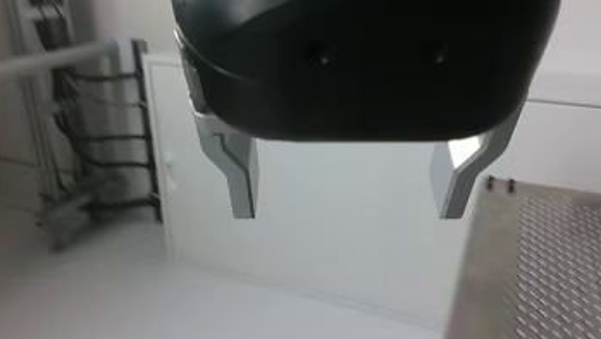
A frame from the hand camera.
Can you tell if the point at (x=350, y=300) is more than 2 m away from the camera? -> Nope
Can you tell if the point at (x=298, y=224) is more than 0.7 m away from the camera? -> Yep
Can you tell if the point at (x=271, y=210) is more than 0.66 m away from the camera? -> Yep
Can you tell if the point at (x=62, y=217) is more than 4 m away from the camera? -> Nope
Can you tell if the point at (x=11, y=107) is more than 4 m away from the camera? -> Nope
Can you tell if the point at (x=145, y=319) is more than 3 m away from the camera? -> Nope
